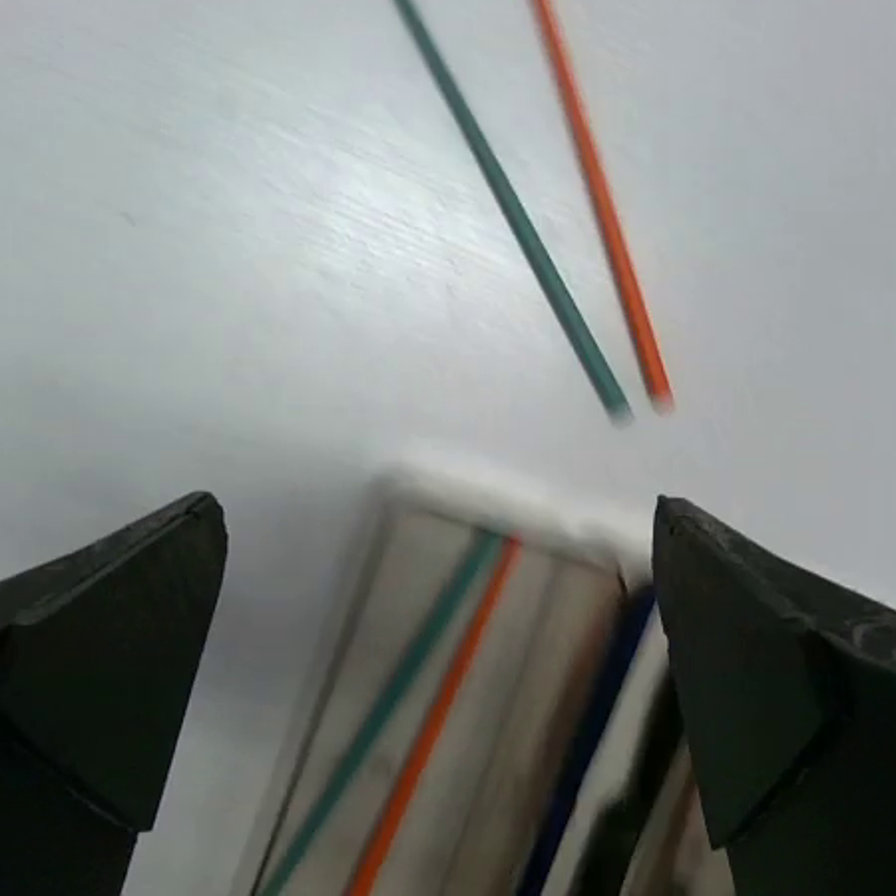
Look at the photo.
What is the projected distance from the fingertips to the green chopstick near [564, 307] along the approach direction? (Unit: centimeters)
13.6

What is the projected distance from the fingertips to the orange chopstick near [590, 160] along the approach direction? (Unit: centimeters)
17.5

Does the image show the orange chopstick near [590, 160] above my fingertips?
yes

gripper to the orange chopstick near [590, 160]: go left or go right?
right

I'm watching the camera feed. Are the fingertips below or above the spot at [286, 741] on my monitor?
above

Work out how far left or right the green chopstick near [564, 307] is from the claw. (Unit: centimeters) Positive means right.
+4.2

